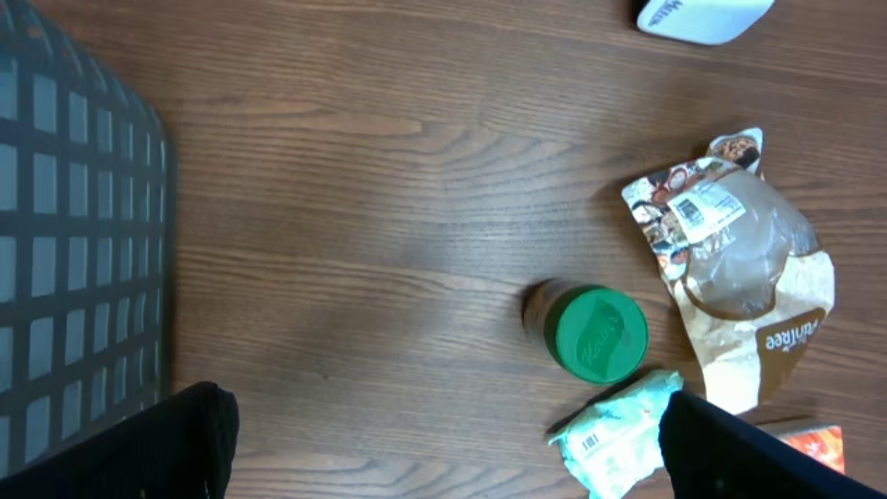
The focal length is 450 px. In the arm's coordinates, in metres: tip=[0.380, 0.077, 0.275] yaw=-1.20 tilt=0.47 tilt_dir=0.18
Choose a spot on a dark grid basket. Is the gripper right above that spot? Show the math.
Dark grid basket: pixel (88, 157)
Going straight down, the gripper lands at: (411, 292)
Gap right in the image ≈ -0.165 m
Gap up in the image ≈ 0.079 m
Image right, in the arm's axes = (cos(yaw), sin(yaw)) = (cos(-1.20), sin(-1.20)) = (0.362, -0.932)
Image up, in the arm's axes = (-sin(yaw), cos(yaw)) = (0.932, 0.362)
Move = gap right · image right + gap up · image up = -0.165 · (0.362, -0.932) + 0.079 · (0.932, 0.362) = (0.014, 0.182) m
Target = tip + move = (0.380, 0.077) + (0.014, 0.182) = (0.394, 0.259) m
Length of the move = √(0.014² + 0.182²) = 0.183 m
Lined up (within 0.02 m)? 0.183 ≥ 0.02, so no
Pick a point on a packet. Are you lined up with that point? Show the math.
Packet: pixel (746, 270)
Going straight down, the gripper lands at: (411, 292)
Gap right in the image ≈ 0.267 m
Gap up in the image ≈ 0.022 m
Image right, in the arm's axes = (cos(yaw), sin(yaw)) = (cos(-1.20), sin(-1.20)) = (0.362, -0.932)
Image up, in the arm's axes = (-sin(yaw), cos(yaw)) = (0.932, 0.362)
Move = gap right · image right + gap up · image up = 0.267 · (0.362, -0.932) + 0.022 · (0.932, 0.362) = (0.117, -0.241) m
Target = tip + move = (0.380, 0.077) + (0.117, -0.241) = (0.497, -0.164) m
Length of the move = √(0.117² + (-0.241)²) = 0.268 m
Lined up (within 0.02 m)? 0.268 ≥ 0.02, so no
